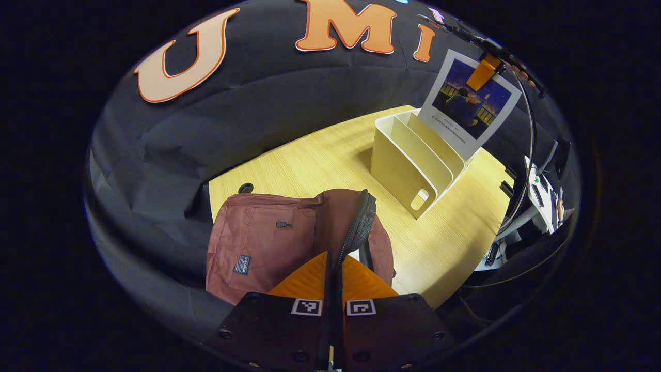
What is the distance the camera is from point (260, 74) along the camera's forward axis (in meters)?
0.300

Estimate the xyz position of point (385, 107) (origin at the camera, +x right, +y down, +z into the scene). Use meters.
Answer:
(0.292, -0.486, 0.720)

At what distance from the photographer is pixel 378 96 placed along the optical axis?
0.612m

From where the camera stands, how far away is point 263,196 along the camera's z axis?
0.355 m

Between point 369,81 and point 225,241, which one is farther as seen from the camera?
point 369,81

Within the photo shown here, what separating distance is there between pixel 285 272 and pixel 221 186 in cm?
44.2

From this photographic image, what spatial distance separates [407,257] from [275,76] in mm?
641

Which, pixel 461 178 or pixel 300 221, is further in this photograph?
pixel 461 178

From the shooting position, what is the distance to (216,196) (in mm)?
490

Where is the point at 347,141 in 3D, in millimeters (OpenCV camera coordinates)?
(71, -217, 619)

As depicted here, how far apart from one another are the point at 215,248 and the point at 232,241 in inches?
1.90

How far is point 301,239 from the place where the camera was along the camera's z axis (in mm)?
316

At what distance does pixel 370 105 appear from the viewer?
0.656 metres

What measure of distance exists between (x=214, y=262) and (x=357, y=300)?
33.8cm

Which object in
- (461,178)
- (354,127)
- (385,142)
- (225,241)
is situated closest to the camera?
(225,241)

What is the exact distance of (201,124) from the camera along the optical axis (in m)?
0.324

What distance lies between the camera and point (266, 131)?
0.497 m

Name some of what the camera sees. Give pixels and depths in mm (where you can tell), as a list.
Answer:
- schoolbag (263, 237): 313 mm
- bookshelf (413, 157)
